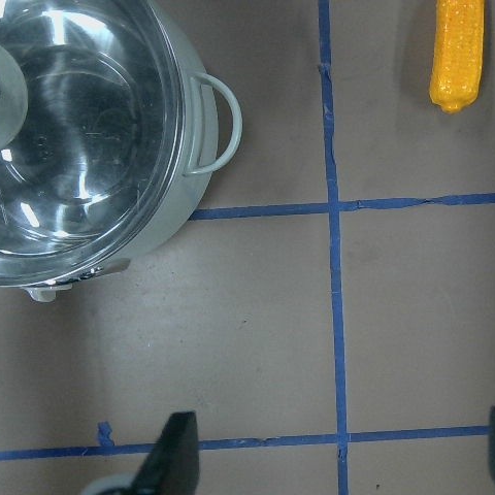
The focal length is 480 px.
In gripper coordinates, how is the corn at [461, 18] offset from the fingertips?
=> Shift 0.121 m right, 0.231 m up and 0.268 m forward.
